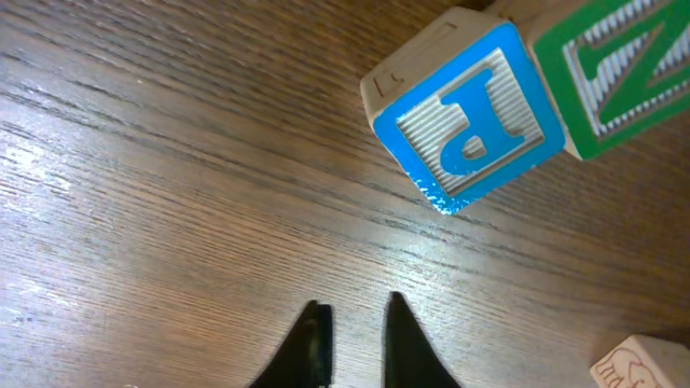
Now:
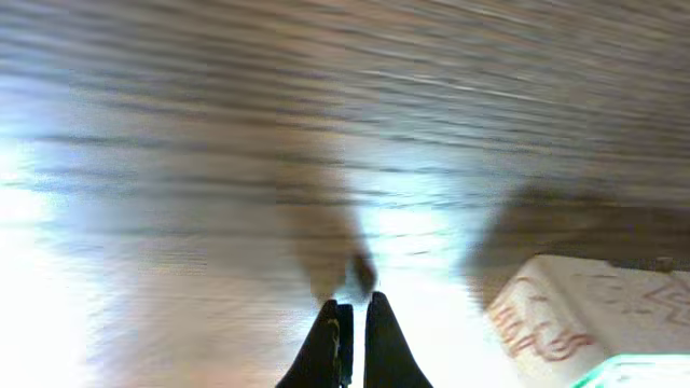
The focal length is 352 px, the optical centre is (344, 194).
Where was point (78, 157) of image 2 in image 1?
[460, 226]
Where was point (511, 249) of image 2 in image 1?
[635, 323]
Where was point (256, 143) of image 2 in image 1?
[541, 237]
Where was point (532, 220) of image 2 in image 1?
[656, 307]
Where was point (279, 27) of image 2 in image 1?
[586, 192]
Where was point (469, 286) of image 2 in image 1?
[598, 341]
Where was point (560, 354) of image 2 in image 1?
out of view
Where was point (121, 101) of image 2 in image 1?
[499, 207]
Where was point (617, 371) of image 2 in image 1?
out of view
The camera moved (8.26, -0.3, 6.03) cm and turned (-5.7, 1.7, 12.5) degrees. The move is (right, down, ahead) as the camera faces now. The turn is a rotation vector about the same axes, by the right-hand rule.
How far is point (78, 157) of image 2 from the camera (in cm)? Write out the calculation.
Same point in image 1: (460, 226)
Lens distortion: small
Without the rotation = (460, 226) rotated by (5.7, -1.7, -12.5) degrees = (449, 167)
Shift in x = 449 − 78 = 371 px
Pixels from centre = 449 − 344 = 105 px
Depth = (focal length × move right − pixels from centre × move ahead) / shift = (352 × 8.26 − 105 × 6.03) / 371 = (2907.52 − 633.15) / 371 = 2274.37 / 371 = 6.1 cm
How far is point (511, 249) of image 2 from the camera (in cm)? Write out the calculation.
Same point in image 1: (635, 323)
Lens distortion: small
Without the rotation = (635, 323) rotated by (5.7, -1.7, -12.5) degrees = (628, 221)
Shift in x = 628 − 511 = 117 px
Pixels from centre = 628 − 344 = 284 px
Depth = (focal length × move right − pixels from centre × move ahead) / shift = (352 × 8.26 − 284 × 6.03) / 117 = (2907.52 − 1712.52) / 117 = 1195 / 117 = 10.2 cm
